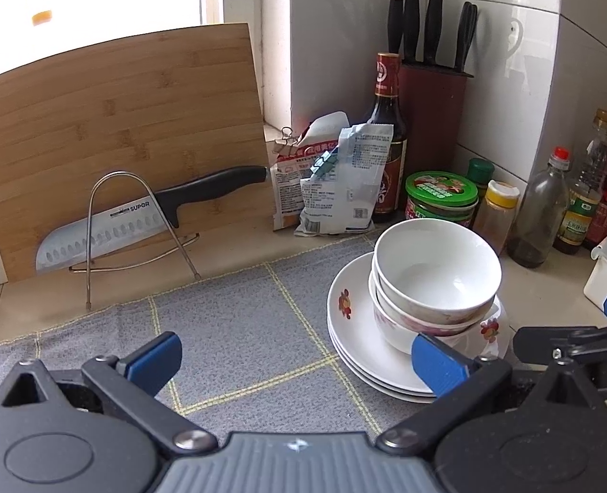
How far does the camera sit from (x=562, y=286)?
0.395 metres

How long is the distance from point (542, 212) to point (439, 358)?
388 millimetres

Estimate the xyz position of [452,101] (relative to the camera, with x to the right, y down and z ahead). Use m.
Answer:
(0.214, -0.208, 0.448)

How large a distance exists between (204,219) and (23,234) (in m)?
0.222

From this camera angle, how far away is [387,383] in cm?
25.3

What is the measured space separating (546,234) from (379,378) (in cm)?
32.6

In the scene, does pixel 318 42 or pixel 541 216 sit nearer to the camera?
pixel 541 216

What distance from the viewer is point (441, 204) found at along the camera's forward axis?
0.414 meters

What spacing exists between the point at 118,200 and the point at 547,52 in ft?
1.790

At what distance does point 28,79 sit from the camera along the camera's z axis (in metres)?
0.276

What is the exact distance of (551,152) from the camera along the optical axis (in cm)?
39.4

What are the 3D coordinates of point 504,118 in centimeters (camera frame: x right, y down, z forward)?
(28.5, -18.3, 42.2)

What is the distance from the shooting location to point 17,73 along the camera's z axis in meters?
0.268

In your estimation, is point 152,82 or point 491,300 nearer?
point 491,300

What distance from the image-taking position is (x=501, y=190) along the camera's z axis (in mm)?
409

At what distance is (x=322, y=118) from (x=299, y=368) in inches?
13.26

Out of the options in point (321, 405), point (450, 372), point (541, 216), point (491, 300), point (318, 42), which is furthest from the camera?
point (318, 42)

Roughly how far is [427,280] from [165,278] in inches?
11.69

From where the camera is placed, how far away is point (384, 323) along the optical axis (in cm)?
27.7

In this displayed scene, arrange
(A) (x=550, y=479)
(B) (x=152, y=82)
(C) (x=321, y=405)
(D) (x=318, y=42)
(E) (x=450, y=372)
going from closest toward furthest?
(A) (x=550, y=479), (E) (x=450, y=372), (C) (x=321, y=405), (B) (x=152, y=82), (D) (x=318, y=42)

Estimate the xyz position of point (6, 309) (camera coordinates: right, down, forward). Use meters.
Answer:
(-0.396, 0.083, 0.345)

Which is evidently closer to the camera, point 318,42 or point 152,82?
point 152,82

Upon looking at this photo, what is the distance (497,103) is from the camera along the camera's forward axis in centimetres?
42.4
